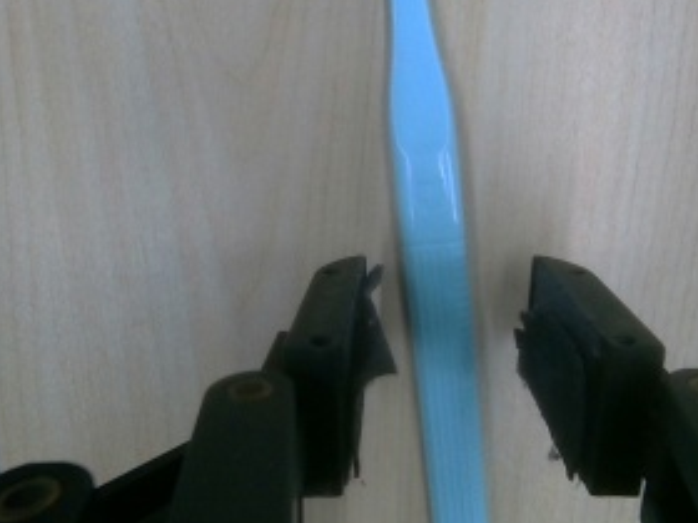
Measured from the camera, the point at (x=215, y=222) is 122mm away.
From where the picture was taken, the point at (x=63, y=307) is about 132mm away.
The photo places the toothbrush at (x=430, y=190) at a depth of 111mm.
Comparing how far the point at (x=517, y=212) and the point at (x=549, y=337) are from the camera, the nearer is the point at (x=549, y=337).
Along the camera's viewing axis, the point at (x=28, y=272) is 130mm out.
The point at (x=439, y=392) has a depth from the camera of 123mm.
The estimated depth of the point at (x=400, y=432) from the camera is 132mm.
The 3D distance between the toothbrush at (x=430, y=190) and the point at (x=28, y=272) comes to 93mm.
